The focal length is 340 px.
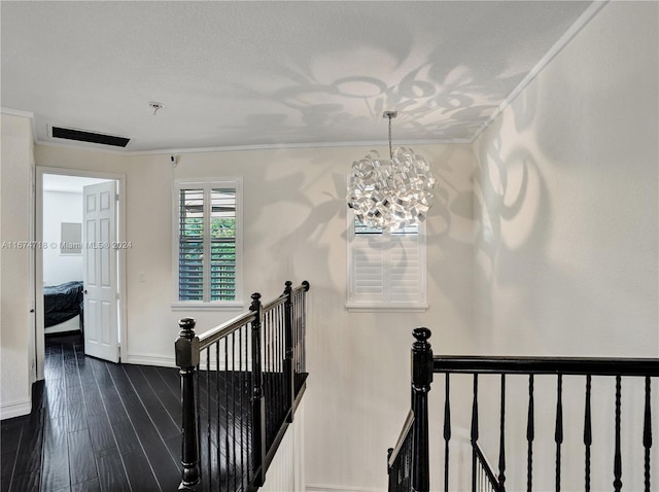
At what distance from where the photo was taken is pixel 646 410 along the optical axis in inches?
46.4

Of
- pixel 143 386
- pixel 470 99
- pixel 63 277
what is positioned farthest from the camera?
pixel 63 277

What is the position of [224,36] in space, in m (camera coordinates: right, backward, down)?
(-0.63, -2.03, -1.26)

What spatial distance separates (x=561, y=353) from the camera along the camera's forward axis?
6.99ft

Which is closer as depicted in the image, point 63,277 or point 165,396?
point 165,396

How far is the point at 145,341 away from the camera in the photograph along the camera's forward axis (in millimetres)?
4328

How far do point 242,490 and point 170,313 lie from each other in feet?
9.57

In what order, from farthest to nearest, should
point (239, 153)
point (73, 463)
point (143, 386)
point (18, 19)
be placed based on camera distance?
point (239, 153), point (143, 386), point (73, 463), point (18, 19)

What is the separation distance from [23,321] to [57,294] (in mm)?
3156

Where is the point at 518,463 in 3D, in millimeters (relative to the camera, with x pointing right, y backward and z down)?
(1468, -2619, 1692)

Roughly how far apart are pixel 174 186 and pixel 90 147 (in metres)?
1.05

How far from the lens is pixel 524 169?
261 centimetres

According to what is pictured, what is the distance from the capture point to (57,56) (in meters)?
2.23

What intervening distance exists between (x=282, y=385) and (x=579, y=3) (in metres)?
3.26

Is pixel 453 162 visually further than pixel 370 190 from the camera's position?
Yes

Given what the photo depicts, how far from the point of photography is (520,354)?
2754mm

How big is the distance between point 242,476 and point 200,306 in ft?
8.80

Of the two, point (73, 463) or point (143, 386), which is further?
point (143, 386)

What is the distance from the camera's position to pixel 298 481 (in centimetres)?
341

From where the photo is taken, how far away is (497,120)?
124 inches

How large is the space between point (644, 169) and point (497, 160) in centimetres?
177

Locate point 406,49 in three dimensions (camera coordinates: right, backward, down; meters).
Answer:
(0.49, -2.17, -1.26)

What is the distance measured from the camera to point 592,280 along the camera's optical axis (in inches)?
72.0
